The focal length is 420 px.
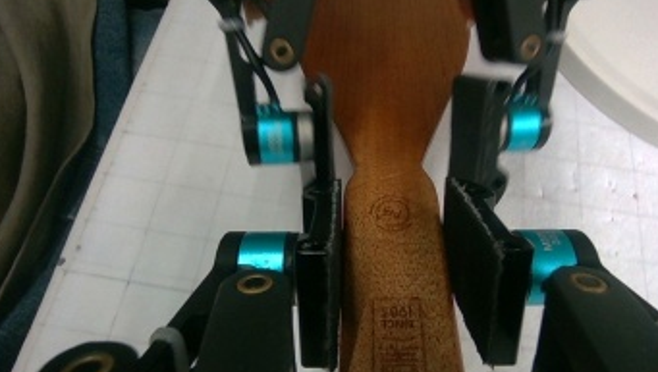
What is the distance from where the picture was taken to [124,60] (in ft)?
0.864

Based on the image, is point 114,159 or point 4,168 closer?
point 114,159

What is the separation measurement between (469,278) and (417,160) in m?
0.036

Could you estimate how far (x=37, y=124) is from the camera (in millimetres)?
214

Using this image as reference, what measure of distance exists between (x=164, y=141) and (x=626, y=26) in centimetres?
21.1

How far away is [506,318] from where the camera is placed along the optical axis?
2.67 inches

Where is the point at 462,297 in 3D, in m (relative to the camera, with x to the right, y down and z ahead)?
(0.026, 0.022, 0.080)

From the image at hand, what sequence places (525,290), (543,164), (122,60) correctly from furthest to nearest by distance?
1. (122,60)
2. (543,164)
3. (525,290)

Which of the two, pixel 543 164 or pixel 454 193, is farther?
pixel 543 164

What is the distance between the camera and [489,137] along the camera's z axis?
10.2 cm

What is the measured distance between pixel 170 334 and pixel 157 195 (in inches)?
4.50

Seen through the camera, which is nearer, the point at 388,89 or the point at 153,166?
the point at 388,89

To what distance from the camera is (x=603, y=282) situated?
0.204 ft

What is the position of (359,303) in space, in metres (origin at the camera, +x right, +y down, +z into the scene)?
(0.006, 0.022, 0.079)

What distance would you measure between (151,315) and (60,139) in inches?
5.15

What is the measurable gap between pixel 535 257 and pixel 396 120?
59mm

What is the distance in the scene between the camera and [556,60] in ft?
0.374

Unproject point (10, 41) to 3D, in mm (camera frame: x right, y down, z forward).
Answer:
(-160, -73, 222)

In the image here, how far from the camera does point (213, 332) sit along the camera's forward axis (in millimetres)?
55

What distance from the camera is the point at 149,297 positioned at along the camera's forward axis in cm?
15.1

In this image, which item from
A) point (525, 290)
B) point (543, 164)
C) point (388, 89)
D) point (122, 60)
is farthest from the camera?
point (122, 60)

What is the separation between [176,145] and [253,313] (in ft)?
0.436

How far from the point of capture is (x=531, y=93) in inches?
4.64
